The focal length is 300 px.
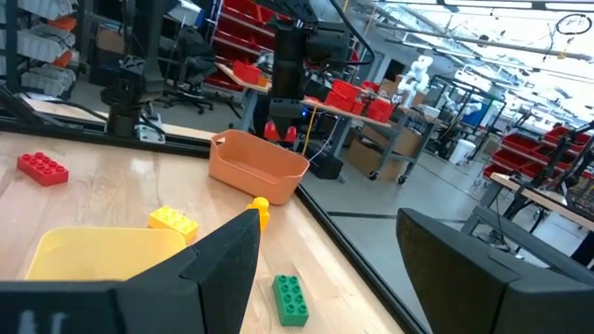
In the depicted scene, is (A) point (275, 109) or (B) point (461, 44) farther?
(B) point (461, 44)

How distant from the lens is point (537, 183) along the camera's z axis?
2198 mm

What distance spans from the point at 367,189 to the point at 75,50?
10.990 ft

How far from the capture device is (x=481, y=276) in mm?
63

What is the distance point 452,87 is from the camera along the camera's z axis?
4.993 meters

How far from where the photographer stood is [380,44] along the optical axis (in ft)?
16.743

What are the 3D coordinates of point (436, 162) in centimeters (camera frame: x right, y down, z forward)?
(244.8, -10.8, 526.6)

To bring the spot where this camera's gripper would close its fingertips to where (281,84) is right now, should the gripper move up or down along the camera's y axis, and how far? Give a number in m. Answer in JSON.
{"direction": "up", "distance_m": 0.170}

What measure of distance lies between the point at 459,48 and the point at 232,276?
5809mm

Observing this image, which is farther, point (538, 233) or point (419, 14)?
point (419, 14)

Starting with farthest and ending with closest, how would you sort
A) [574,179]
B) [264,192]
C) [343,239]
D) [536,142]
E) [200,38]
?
[536,142] > [200,38] > [574,179] > [264,192] > [343,239]

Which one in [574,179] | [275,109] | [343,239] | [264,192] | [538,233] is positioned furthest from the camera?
[538,233]

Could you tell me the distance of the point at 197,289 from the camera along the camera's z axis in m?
0.057

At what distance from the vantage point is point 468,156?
16.749 feet

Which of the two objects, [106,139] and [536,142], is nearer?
[106,139]

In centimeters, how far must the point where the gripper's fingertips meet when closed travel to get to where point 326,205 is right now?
255.5

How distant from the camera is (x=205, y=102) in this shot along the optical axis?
389.1 centimetres

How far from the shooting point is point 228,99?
4319 mm

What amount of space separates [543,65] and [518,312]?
18.857ft

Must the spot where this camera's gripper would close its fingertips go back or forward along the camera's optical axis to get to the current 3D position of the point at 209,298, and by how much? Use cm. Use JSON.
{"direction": "back", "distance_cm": 4.6}

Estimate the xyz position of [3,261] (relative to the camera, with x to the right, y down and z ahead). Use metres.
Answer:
(-0.300, 0.094, 0.301)

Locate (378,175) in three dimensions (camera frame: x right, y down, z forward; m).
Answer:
(1.005, 0.086, 3.754)

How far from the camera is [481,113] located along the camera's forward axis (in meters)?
4.986

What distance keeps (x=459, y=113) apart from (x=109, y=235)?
5522 millimetres

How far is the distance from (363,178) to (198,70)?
7.989 ft

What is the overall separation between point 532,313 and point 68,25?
352.7 cm

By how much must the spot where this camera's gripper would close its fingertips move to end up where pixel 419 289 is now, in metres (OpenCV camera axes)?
(0.026, 0.018, -0.020)
